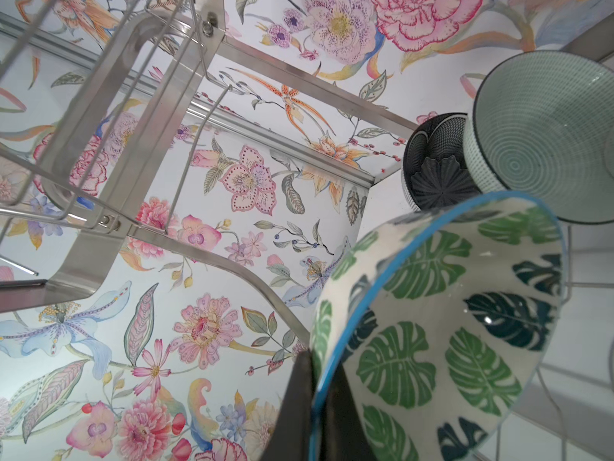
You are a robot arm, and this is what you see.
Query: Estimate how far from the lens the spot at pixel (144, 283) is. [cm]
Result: 59.9
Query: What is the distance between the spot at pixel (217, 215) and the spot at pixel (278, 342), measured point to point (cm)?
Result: 33.3
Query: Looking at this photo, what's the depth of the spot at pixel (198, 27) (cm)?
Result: 23.9
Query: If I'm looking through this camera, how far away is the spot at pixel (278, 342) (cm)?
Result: 65.3
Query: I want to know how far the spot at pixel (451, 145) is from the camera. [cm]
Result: 25.9
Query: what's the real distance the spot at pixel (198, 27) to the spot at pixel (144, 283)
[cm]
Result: 53.4
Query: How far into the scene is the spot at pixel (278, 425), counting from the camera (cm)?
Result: 6.5
